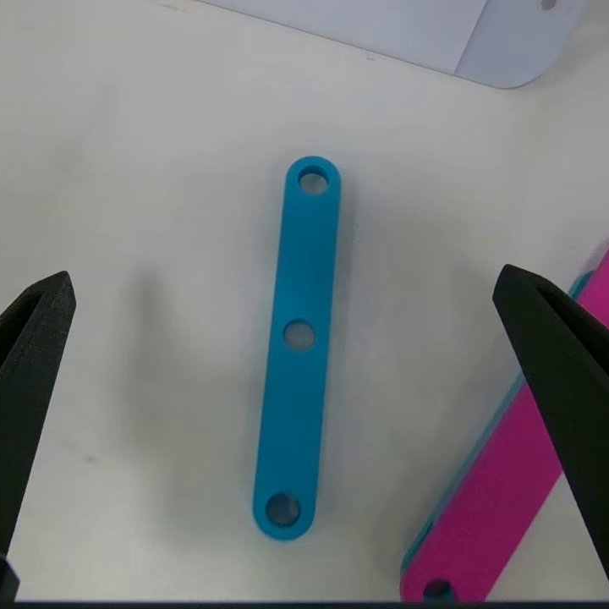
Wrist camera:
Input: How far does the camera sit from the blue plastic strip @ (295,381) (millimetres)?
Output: Close to 165 millimetres.
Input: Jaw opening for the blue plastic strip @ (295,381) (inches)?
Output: Probably around 0.7 inches.
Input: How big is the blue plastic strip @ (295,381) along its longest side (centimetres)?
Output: around 11.8 centimetres
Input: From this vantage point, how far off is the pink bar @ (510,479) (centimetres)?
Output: Roughly 15.2 centimetres.
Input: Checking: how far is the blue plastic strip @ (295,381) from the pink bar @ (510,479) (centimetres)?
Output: Approximately 6.5 centimetres.
